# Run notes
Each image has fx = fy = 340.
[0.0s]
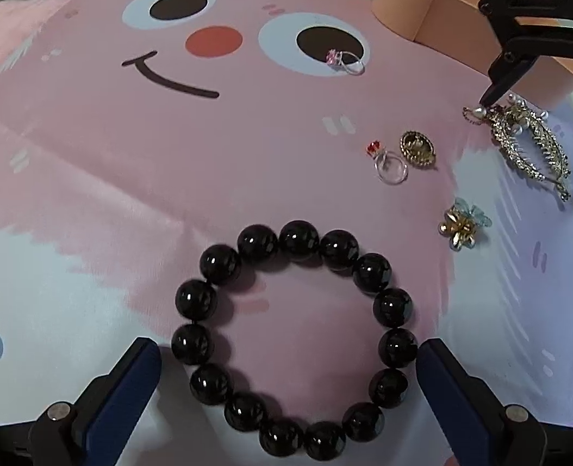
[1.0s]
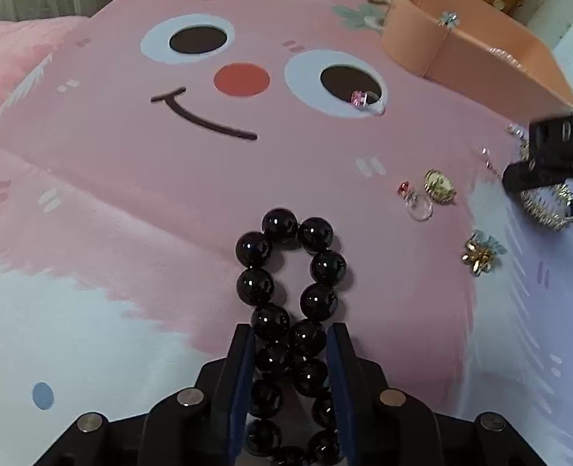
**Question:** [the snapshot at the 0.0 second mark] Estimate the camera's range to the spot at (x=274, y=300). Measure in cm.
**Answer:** about 12.6 centimeters

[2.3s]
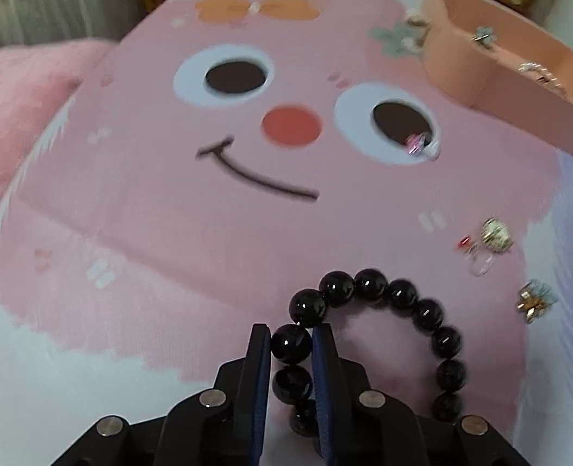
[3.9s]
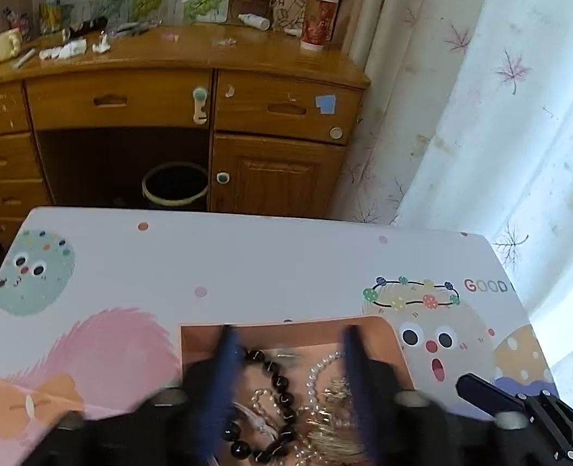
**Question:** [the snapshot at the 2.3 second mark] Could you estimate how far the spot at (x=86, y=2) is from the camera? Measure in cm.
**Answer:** about 79.1 centimeters

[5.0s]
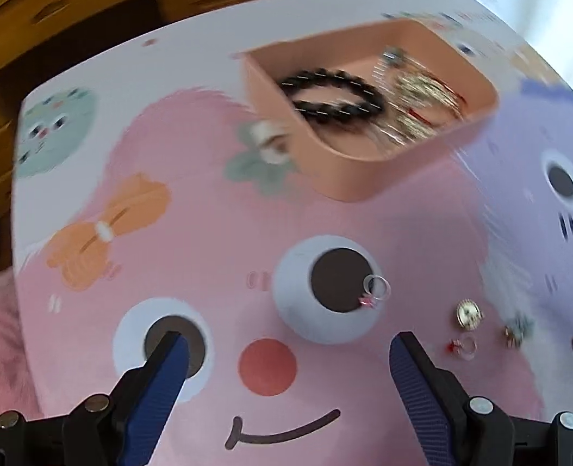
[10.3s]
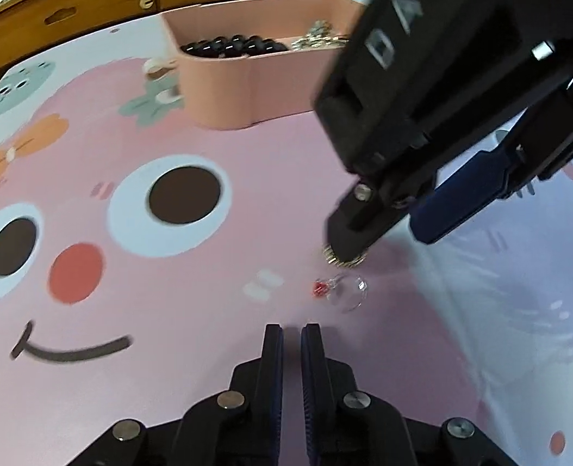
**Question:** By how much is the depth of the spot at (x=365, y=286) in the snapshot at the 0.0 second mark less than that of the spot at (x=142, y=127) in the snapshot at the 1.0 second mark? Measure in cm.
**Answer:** 4.3 centimeters

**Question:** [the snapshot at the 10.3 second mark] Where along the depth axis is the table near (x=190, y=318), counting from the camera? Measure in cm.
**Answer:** about 13.4 centimeters

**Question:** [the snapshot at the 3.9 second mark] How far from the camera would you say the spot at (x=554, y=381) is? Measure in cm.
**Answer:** about 29.5 centimeters

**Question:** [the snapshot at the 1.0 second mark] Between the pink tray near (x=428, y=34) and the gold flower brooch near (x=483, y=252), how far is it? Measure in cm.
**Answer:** about 15.1 centimeters

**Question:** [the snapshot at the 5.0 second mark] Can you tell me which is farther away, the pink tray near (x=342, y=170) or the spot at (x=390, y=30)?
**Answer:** the spot at (x=390, y=30)

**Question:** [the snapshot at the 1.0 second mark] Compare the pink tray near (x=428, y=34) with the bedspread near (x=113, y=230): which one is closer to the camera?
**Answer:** the bedspread

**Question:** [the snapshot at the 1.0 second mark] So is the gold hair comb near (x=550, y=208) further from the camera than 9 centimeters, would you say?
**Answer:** yep

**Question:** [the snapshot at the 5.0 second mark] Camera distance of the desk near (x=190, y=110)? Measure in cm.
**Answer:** about 26.6 centimeters

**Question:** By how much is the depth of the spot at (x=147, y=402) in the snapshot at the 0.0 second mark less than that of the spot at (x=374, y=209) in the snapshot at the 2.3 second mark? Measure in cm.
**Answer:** 6.0 centimeters

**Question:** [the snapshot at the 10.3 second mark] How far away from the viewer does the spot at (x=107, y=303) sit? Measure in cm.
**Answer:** about 13.5 centimeters

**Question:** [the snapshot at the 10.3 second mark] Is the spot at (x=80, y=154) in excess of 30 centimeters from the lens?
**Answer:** nope

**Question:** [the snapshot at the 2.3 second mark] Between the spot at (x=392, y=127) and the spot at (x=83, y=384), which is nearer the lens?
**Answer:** the spot at (x=83, y=384)

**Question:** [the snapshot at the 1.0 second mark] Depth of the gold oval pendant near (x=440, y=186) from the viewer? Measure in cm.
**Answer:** about 17.4 centimeters

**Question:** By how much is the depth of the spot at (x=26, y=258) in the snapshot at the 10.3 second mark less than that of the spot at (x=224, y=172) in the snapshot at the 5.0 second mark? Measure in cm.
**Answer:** 9.4 centimeters

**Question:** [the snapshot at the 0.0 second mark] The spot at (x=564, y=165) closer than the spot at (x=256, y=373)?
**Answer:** nope

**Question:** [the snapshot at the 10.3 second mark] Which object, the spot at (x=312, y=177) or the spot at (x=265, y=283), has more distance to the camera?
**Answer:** the spot at (x=312, y=177)

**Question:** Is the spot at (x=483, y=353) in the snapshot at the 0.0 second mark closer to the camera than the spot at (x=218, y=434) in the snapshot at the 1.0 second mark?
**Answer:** nope

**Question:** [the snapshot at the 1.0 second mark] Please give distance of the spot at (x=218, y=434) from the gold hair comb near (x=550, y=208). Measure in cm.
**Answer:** about 22.8 centimeters

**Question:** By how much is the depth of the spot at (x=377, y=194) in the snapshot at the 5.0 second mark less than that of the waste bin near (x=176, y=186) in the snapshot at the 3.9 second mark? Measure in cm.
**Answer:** 89.0 centimeters

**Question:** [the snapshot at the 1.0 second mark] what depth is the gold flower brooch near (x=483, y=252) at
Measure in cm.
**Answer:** about 16.0 centimeters

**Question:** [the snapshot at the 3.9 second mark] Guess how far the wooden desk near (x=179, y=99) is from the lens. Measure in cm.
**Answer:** about 68.9 centimeters

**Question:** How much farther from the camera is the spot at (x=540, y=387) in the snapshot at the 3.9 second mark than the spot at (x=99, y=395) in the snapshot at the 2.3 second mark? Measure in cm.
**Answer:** 16.4 centimeters

